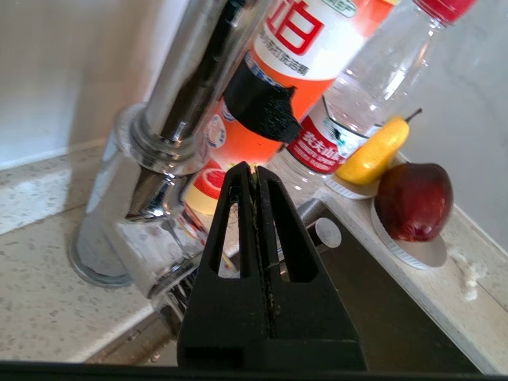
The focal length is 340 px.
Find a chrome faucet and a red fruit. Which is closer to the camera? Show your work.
Chrome faucet: at (137, 245), depth ≈ 16.1 cm
Red fruit: at (415, 197), depth ≈ 34.9 cm
Comparison: 16.1 < 34.9
Closer: chrome faucet
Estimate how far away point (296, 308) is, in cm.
7.4
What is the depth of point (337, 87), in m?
0.25
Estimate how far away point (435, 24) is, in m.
0.21
